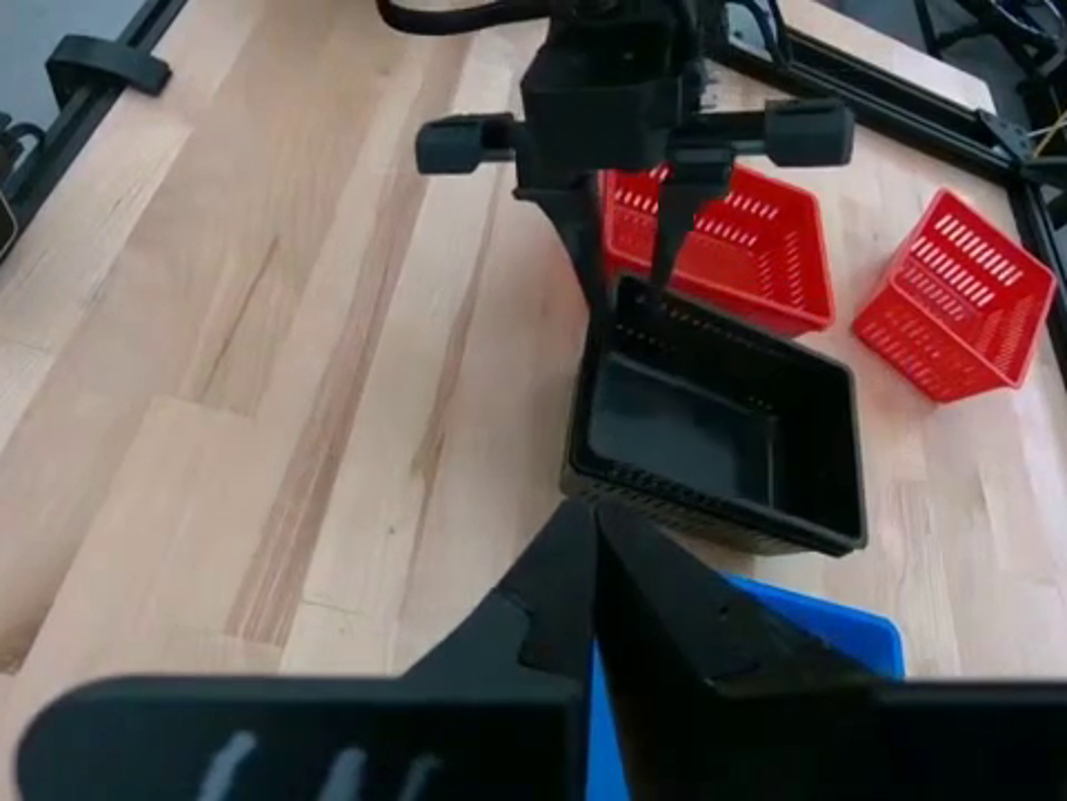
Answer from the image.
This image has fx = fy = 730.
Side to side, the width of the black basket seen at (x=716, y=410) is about 15.6 centimeters.
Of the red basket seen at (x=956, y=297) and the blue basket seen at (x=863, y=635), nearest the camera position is the blue basket.
